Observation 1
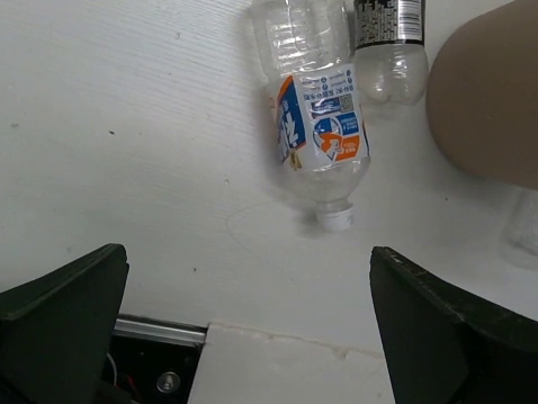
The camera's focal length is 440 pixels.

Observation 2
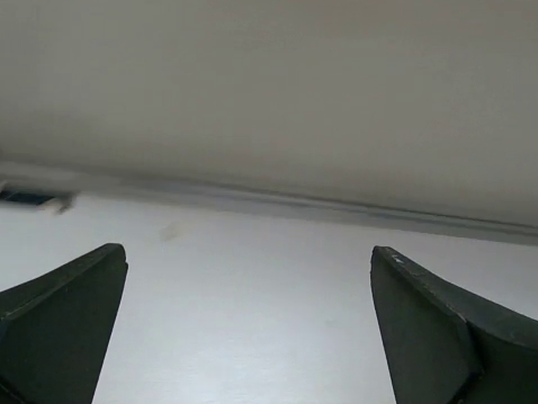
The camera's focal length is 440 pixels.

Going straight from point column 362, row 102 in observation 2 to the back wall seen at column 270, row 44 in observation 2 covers 15cm.
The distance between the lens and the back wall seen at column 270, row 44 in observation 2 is 51cm.
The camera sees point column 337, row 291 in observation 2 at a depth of 64cm.
